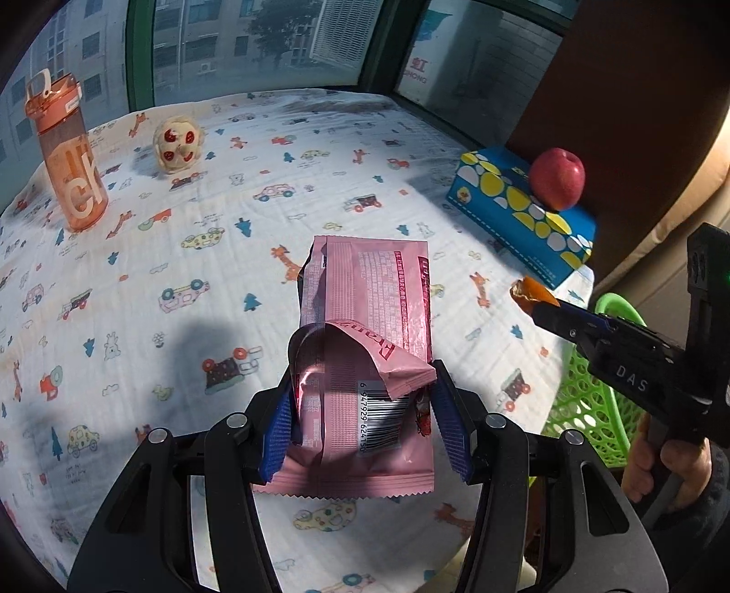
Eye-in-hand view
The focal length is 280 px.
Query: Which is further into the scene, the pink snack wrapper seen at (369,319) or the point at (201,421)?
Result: the point at (201,421)
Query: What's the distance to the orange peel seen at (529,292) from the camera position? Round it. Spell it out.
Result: nineteen centimetres
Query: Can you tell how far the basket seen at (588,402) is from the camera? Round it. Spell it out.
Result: twenty-four centimetres
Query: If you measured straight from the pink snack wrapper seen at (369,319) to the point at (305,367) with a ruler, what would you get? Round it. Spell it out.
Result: three centimetres
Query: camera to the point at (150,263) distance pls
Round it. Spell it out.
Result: twenty-three centimetres
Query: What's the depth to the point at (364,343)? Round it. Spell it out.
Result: ten centimetres
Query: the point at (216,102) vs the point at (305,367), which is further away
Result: the point at (216,102)
